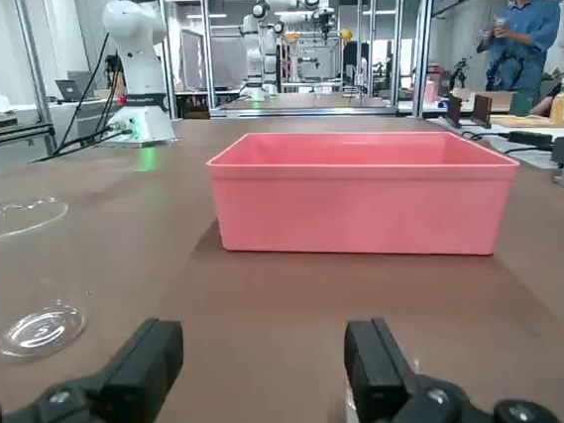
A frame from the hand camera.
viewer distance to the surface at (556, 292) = 33.7 centimetres.
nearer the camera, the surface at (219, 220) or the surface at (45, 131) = The surface at (219, 220).
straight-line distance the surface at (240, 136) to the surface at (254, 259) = 94.9 centimetres.
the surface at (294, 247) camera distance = 42.5 centimetres.
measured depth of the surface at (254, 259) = 41.8 centimetres.
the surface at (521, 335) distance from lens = 28.4 centimetres.
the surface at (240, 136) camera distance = 130.9 centimetres.
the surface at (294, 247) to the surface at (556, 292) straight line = 25.1 centimetres.
